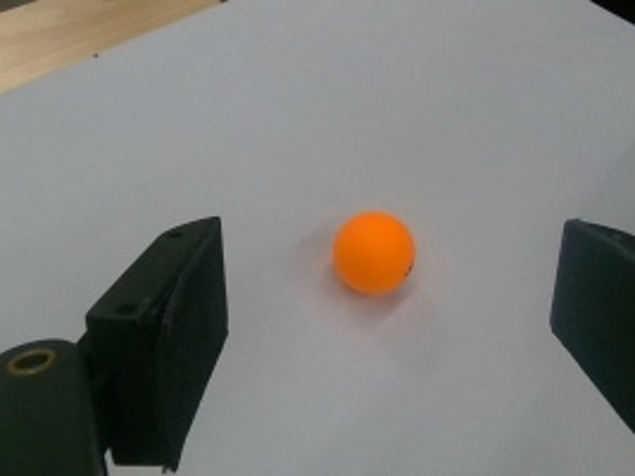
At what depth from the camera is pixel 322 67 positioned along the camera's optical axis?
0.362 m

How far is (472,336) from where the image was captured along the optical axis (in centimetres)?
25.7

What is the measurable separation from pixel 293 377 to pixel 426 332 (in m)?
0.071

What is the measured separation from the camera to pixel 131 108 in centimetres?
31.6

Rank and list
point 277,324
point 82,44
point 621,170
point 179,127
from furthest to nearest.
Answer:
1. point 82,44
2. point 621,170
3. point 179,127
4. point 277,324

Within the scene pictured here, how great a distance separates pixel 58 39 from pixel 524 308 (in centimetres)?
36.2

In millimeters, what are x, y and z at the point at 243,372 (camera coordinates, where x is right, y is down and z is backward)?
(-33, 60, -231)

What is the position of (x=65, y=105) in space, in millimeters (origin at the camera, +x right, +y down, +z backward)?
(-148, -77, -309)

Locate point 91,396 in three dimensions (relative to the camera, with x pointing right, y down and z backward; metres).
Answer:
(-0.029, 0.020, -0.067)

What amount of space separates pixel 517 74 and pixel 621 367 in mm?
354

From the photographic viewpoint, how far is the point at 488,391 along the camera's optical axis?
0.792 feet

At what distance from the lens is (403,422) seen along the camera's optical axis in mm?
227

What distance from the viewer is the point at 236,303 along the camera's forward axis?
25.1 centimetres

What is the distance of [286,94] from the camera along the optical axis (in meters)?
0.342

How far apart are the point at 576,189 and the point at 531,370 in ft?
0.456

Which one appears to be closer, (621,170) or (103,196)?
(103,196)

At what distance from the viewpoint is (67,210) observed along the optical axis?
10.59 inches

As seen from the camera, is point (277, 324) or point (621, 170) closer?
point (277, 324)

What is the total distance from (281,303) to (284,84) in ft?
0.536

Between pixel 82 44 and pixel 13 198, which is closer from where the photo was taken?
pixel 13 198

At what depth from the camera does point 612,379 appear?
0.084 m

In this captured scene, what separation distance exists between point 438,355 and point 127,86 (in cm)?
24.5

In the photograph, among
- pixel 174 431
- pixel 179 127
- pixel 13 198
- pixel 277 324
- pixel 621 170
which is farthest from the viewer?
pixel 621 170
